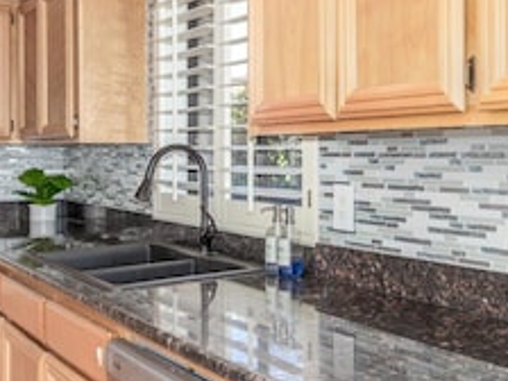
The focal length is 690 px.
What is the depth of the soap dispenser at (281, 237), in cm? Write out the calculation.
Endpoints: (281, 205), (281, 278)
Physical size: about 21.7 cm
Size in the image = 278 - 205 = 73 px
Distance from the camera = focal length * physical size / size in the image = 690 * 21.7 / 73 = 205.1 cm
